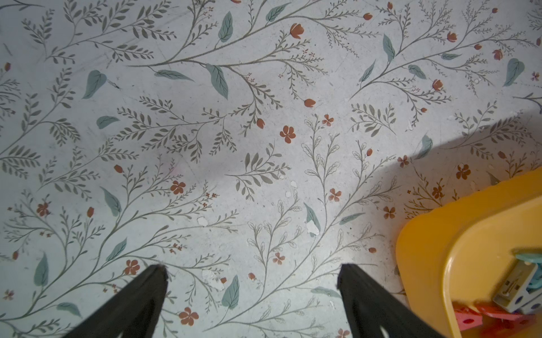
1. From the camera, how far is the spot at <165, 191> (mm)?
It's 196mm away.
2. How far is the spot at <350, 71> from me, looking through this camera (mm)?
The spot at <350, 71> sits about 202mm away.
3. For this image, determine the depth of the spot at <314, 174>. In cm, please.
I'd estimate 20.1cm.
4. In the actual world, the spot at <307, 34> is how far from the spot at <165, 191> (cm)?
They're about 21.4cm apart.
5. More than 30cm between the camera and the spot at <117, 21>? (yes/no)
no
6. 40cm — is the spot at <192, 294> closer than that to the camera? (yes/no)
yes
